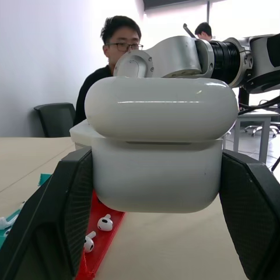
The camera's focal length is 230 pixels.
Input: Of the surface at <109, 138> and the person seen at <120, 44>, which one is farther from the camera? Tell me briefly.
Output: That's the person seen at <120, 44>.
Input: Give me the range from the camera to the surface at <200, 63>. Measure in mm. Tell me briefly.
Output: Maybe 277 mm.
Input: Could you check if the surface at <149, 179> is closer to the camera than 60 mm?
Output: no
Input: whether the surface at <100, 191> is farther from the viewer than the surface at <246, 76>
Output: no
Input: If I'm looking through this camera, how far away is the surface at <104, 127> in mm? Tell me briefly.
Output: About 79 mm.
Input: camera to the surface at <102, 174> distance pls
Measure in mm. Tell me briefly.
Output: It's 87 mm away.
